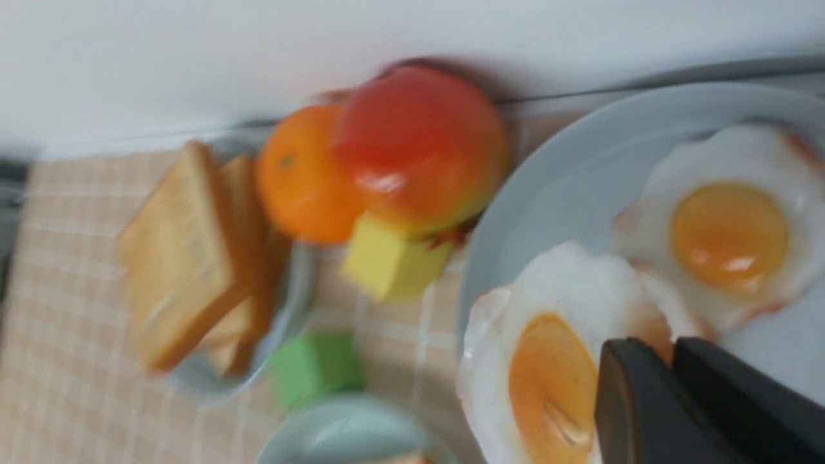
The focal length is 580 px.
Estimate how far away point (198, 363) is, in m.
0.410
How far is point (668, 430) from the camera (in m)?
0.080
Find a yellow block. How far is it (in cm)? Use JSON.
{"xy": [394, 265], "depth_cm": 27.4}
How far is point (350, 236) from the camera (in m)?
0.310
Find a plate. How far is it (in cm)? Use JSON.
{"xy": [562, 197], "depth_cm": 25.5}
